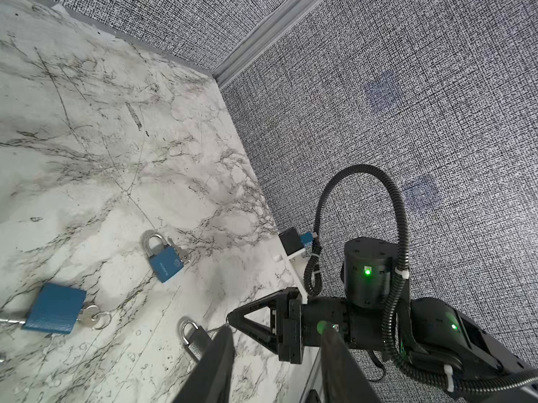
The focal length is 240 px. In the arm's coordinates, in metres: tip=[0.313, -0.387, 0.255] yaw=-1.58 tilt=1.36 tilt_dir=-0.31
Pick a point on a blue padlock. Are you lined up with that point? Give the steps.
Blue padlock: at (165, 262)
Spot straight below the gripper: (34, 395)
Gap right in the picture ≈ 0.067 m
Gap up in the picture ≈ 0.138 m
Picture right, in the arm's axes = (cos(yaw), sin(yaw)) = (cos(-1.58), sin(-1.58)) = (-0.009, -1.000)
Picture up, in the arm's axes = (-sin(yaw), cos(yaw)) = (1.000, -0.009)
Move = gap right * picture right + gap up * picture up = 0.067 * (-0.009, -1.000) + 0.138 * (1.000, -0.009) = (0.137, -0.068) m
New position = tip + move = (0.313, -0.387) + (0.137, -0.068) = (0.450, -0.455) m
Distance to move = sqrt(0.137^2 + (-0.068)^2) = 0.153 m
Lined up (within 0.02 m)? 0.153 >= 0.02, so no
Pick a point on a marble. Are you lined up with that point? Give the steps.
Marble: at (82, 143)
Spot straight below the gripper: (34, 395)
Gap right in the picture ≈ -0.080 m (measured in the arm's xy plane; from this camera angle, the point appears right of the landing spot)
Gap up in the picture ≈ 0.233 m
Picture right, in the arm's axes = (cos(yaw), sin(yaw)) = (cos(-1.58), sin(-1.58)) = (-0.009, -1.000)
Picture up, in the arm's axes = (-sin(yaw), cos(yaw)) = (1.000, -0.009)
Move = gap right * picture right + gap up * picture up = -0.080 * (-0.009, -1.000) + 0.233 * (1.000, -0.009) = (0.234, 0.078) m
New position = tip + move = (0.313, -0.387) + (0.234, 0.078) = (0.547, -0.309) m
Distance to move = sqrt(0.234^2 + 0.078^2) = 0.247 m
Lined up (within 0.02 m)? 0.247 >= 0.02, so no
